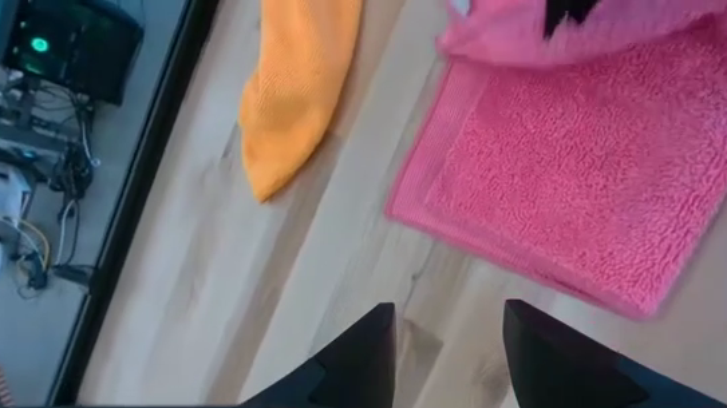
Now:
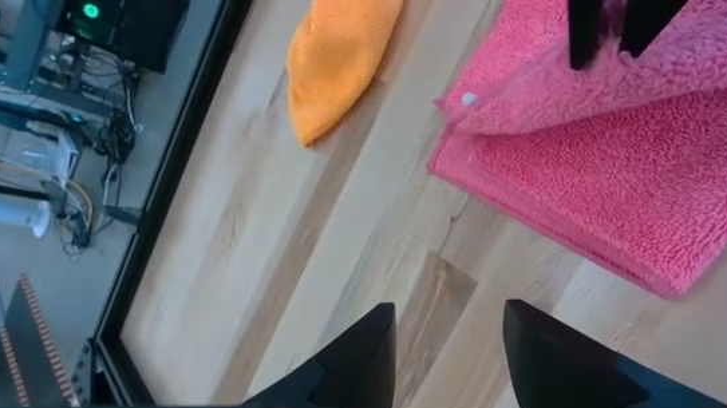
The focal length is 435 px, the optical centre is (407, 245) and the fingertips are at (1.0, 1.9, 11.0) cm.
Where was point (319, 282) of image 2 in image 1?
[282, 344]
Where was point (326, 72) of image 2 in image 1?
[278, 128]
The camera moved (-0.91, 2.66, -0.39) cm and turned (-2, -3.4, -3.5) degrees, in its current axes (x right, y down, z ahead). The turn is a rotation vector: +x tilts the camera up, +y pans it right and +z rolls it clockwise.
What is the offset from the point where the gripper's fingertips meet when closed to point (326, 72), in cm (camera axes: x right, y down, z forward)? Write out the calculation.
Same point in image 1: (278, 128)
Lens distortion: small
Corrected for the turn = (278, 128) rotated by (2, 3.4, 3.5) degrees = (312, 107)
Disparity in y = 107 - 72 = 35 px
Pixels from centre = 107 - 245 = -138 px
Depth = (focal length * move down - pixels from centre * move ahead) / disparity = (435 * 2.66 - (-138) * (-0.39)) / 35 = (1157.1 - 53.82) / 35 = 1103.28 / 35 = 31.5 cm
Right of the camera = (x - centre x) * depth / focal length = (326 - 407) * 31.5 / 435 = -5.9 cm
Down from the camera = (y - centre y) * depth / focal length = (72 - 245) * 31.5 / 435 = -12.5 cm
From the fingertips = (right, down, depth) - fingertips = (-5.9, -12.5, 31.5) - (1.0, 1.9, 11.0) = (-6.9, -14.4, 20.5) cm
Between the fingers? no
